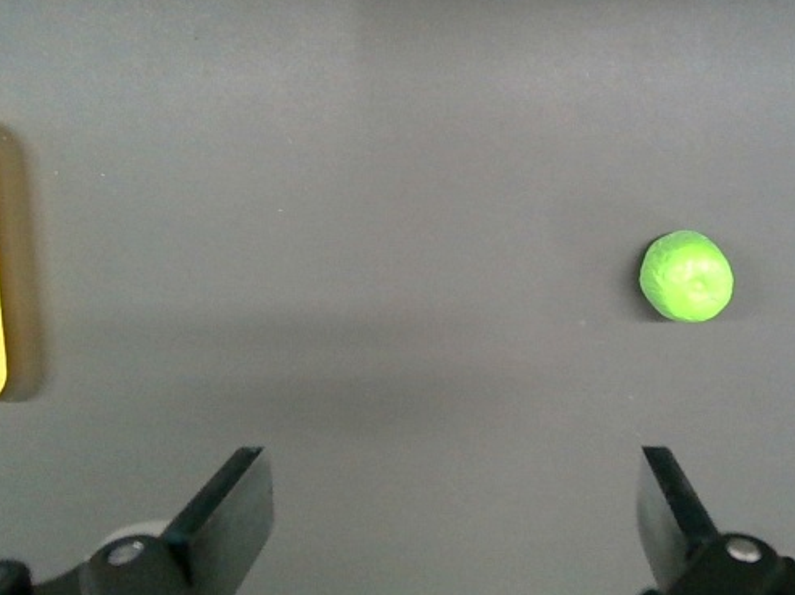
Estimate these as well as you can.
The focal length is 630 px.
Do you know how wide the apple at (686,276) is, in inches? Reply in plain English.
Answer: Approximately 3.1 inches.
